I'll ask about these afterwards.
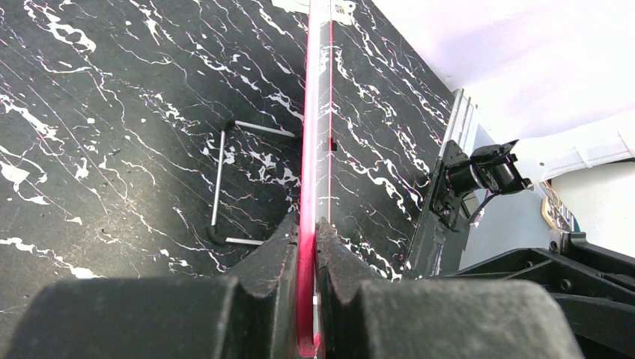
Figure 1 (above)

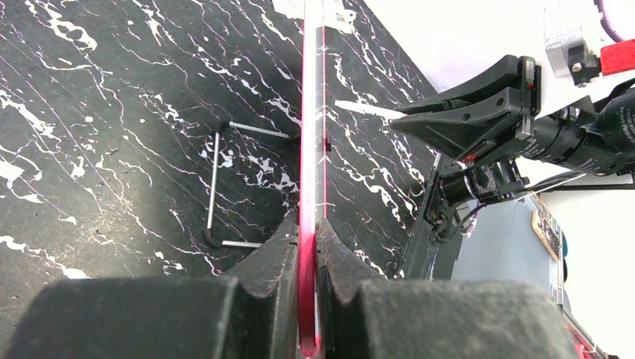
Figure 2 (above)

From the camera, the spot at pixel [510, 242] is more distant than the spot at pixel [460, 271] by 157mm.
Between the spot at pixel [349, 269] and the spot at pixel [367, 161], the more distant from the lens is the spot at pixel [367, 161].
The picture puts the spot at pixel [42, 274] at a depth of 264mm.
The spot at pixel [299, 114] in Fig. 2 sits 483mm from the camera.
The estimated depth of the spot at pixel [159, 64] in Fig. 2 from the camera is 375mm.
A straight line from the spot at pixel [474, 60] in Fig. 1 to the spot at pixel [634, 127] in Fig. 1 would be 395mm long.
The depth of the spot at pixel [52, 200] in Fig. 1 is 288mm.
